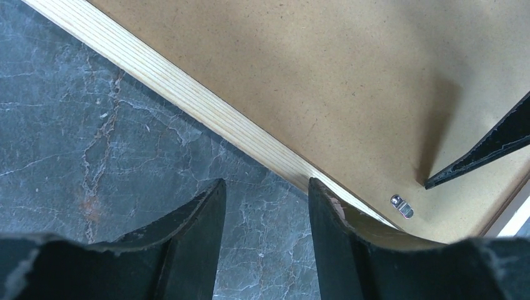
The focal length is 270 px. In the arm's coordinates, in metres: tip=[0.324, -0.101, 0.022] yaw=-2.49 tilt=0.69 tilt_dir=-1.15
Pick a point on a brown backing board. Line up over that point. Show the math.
Brown backing board: at (378, 82)
Spot straight below the gripper: (260, 175)
Offset right in the picture ≈ 0.069 m
Offset up in the picture ≈ 0.056 m
Picture right, in the arm's axes = (cos(yaw), sin(yaw)) = (cos(-2.49), sin(-2.49)) = (-0.795, -0.606)
Picture up, in the arm's axes = (-sin(yaw), cos(yaw)) = (0.606, -0.795)
Move = offset right × picture right + offset up × picture up = 0.069 × (-0.795, -0.606) + 0.056 × (0.606, -0.795) = (-0.021, -0.086) m
Target = tip + move = (0.324, -0.101) + (-0.021, -0.086) = (0.303, -0.187) m
Length of the move = √((-0.021)² + (-0.086)²) = 0.089 m
Lined up already (within 0.02 m)? 0.089 ≥ 0.02, so no
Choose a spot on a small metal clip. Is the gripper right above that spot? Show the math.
Small metal clip: at (398, 202)
Spot straight below the gripper: (260, 175)
Offset right in the picture ≈ 0.092 m
Offset up in the picture ≈ -0.024 m
Picture right, in the arm's axes = (cos(yaw), sin(yaw)) = (cos(-2.49), sin(-2.49)) = (-0.795, -0.606)
Picture up, in the arm's axes = (-sin(yaw), cos(yaw)) = (0.606, -0.795)
Move = offset right × picture right + offset up × picture up = 0.092 × (-0.795, -0.606) + (-0.024) × (0.606, -0.795) = (-0.088, -0.037) m
Target = tip + move = (0.324, -0.101) + (-0.088, -0.037) = (0.236, -0.138) m
Length of the move = √((-0.088)² + (-0.037)²) = 0.095 m
Lined up (within 0.02 m)? 0.095 ≥ 0.02, so no
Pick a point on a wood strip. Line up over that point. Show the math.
Wood strip: at (72, 14)
Spot straight below the gripper: (260, 175)
Offset right in the picture ≈ -0.085 m
Offset up in the picture ≈ 0.085 m
Picture right, in the arm's axes = (cos(yaw), sin(yaw)) = (cos(-2.49), sin(-2.49)) = (-0.795, -0.606)
Picture up, in the arm's axes = (-sin(yaw), cos(yaw)) = (0.606, -0.795)
Move = offset right × picture right + offset up × picture up = -0.085 × (-0.795, -0.606) + 0.085 × (0.606, -0.795) = (0.119, -0.016) m
Target = tip + move = (0.324, -0.101) + (0.119, -0.016) = (0.443, -0.117) m
Length of the move = √(0.119² + (-0.016)²) = 0.120 m
Lined up already (within 0.02 m)? 0.120 ≥ 0.02, so no
